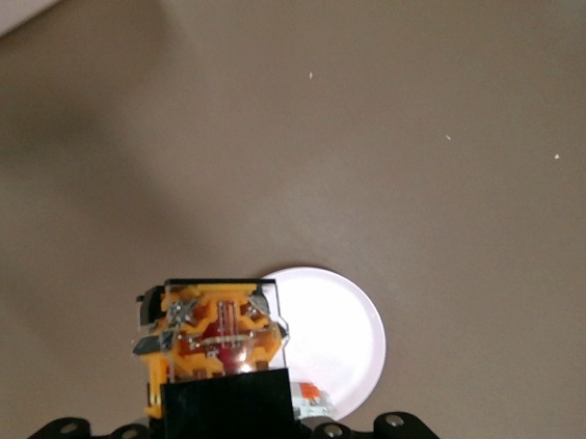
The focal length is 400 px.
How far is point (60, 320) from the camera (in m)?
0.44
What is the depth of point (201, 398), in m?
0.11
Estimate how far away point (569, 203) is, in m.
0.46
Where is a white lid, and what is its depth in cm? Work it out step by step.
Pixel: (337, 347)
Opposite edges: (315, 268), (351, 411)
Span in the image = √((351 - 315)² + (411 - 268)²) = 147 px
True span ≈ 17.1 cm
Distance = focal length × true span / span in the image = 400 × 17.1 / 147 = 46.5 cm
